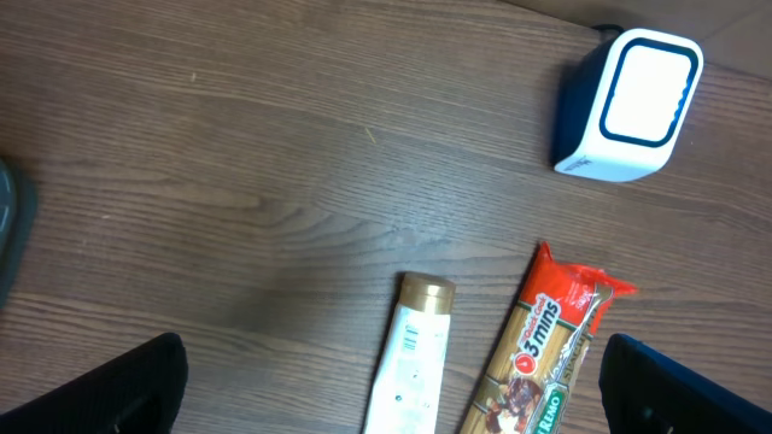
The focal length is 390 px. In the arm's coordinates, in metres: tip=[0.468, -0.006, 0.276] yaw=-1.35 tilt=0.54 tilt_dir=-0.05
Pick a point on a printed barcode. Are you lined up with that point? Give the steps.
Printed barcode: pixel (411, 332)
Going straight down, the gripper lands at: (340, 272)
Error right in the image ≈ 0.061 m
Error up in the image ≈ -0.049 m
Image right, in the arm's axes = (cos(yaw), sin(yaw)) = (cos(-1.35), sin(-1.35)) = (0.219, -0.976)
Image up, in the arm's axes = (-sin(yaw), cos(yaw)) = (0.976, 0.219)
Move = error right · image right + error up · image up = 0.061 · (0.219, -0.976) + (-0.049) · (0.976, 0.219) = (-0.034, -0.070) m
Target = tip + move = (0.468, -0.006) + (-0.034, -0.070) = (0.434, -0.076) m
Length of the move = √((-0.034)² + (-0.070)²) = 0.078 m
Lined up (within 0.02 m)? 0.078 ≥ 0.02, so no
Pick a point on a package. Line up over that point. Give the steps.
Package: pixel (569, 291)
Going straight down, the gripper lands at: (340, 272)
Error right in the image ≈ 0.210 m
Error up in the image ≈ -0.015 m
Image right, in the arm's axes = (cos(yaw), sin(yaw)) = (cos(-1.35), sin(-1.35)) = (0.219, -0.976)
Image up, in the arm's axes = (-sin(yaw), cos(yaw)) = (0.976, 0.219)
Move = error right · image right + error up · image up = 0.210 · (0.219, -0.976) + (-0.015) · (0.976, 0.219) = (0.031, -0.208) m
Target = tip + move = (0.468, -0.006) + (0.031, -0.208) = (0.499, -0.214) m
Length of the move = √(0.031² + (-0.208)²) = 0.210 m
Lined up before moving (within 0.02 m)? 0.210 ≥ 0.02, so no
